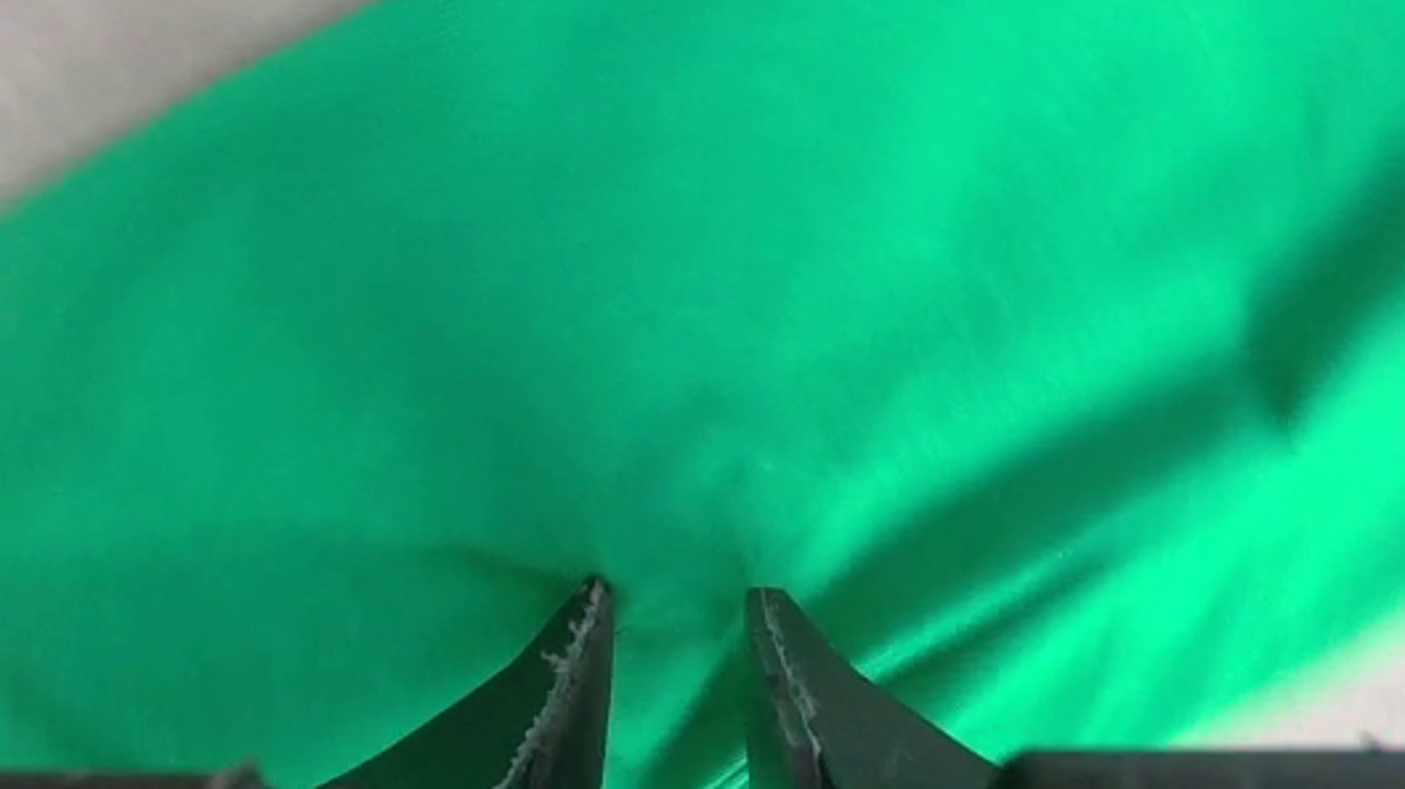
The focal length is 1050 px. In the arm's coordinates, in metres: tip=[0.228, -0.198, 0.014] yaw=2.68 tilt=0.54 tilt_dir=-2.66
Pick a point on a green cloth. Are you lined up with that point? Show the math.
Green cloth: at (999, 248)
Where the gripper would land: (675, 602)
Offset right in the image ≈ 0.048 m
Offset up in the image ≈ 0.048 m
Image right, in the arm's axes = (cos(yaw), sin(yaw)) = (cos(2.68), sin(2.68)) = (-0.895, 0.445)
Image up, in the arm's axes = (-sin(yaw), cos(yaw)) = (-0.445, -0.895)
Move = offset right * image right + offset up * image up = 0.048 * (-0.895, 0.445) + 0.048 * (-0.445, -0.895) = (-0.064, -0.022) m
Target = tip + move = (0.228, -0.198) + (-0.064, -0.022) = (0.164, -0.220) m
Length of the move = sqrt((-0.064)^2 + (-0.022)^2) = 0.068 m
Lined up (within 0.02 m)? 0.068 >= 0.02, so no
